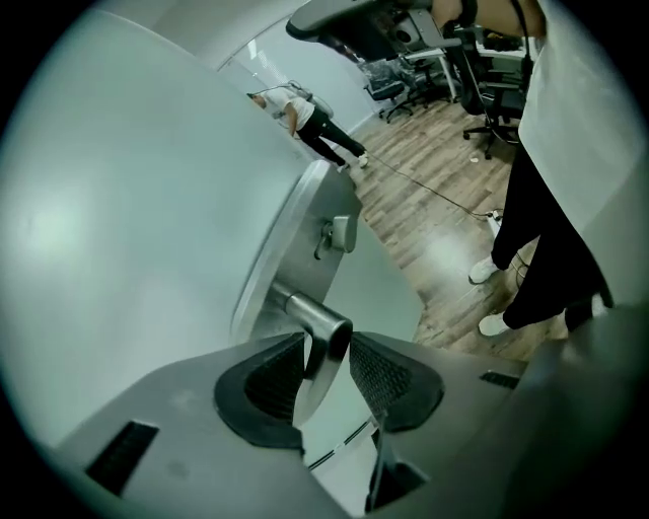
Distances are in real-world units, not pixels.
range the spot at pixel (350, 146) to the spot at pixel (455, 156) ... 4 ft
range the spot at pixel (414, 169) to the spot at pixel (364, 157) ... 2 ft
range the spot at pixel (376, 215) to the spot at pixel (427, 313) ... 3 ft
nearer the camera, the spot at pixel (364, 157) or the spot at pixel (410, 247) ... the spot at pixel (410, 247)
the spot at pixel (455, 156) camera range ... 3 ft
